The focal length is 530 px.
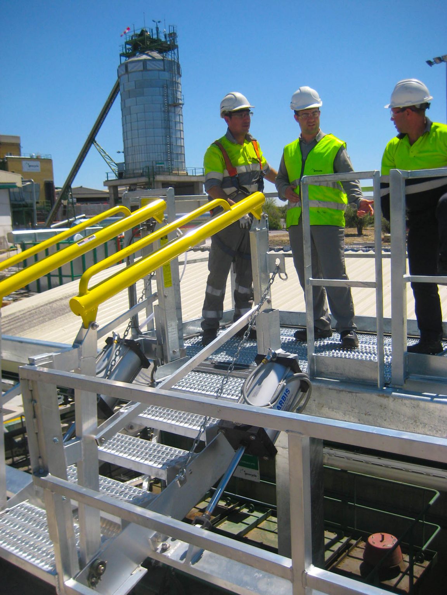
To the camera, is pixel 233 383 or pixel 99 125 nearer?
pixel 233 383

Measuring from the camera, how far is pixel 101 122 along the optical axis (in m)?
44.1

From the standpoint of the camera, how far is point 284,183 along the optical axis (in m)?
4.53

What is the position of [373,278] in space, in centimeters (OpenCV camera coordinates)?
(207, -26, 727)

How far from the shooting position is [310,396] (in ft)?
11.0

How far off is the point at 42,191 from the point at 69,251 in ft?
167

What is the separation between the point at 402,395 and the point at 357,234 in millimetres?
23020

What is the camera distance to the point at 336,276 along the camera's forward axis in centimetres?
416

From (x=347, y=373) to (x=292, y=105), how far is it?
2193 millimetres

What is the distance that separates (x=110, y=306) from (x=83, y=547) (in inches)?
267

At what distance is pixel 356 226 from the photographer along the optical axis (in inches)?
1120

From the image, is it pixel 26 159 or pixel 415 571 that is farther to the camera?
pixel 26 159

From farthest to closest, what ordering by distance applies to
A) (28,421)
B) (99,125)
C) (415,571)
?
(99,125), (415,571), (28,421)

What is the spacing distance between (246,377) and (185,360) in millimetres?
592

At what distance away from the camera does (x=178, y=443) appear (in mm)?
5957

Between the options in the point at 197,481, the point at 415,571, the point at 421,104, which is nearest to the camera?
the point at 197,481

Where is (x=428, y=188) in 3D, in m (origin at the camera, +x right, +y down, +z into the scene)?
(1.31, -0.70, 3.37)

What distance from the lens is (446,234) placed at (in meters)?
3.20

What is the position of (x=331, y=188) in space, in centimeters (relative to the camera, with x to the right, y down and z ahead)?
(84, -85, 411)

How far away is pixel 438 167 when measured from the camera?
11.6 feet

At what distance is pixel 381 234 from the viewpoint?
3.01 m

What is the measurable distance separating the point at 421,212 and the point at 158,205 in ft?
5.83

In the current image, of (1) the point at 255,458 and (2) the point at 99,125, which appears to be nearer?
(1) the point at 255,458
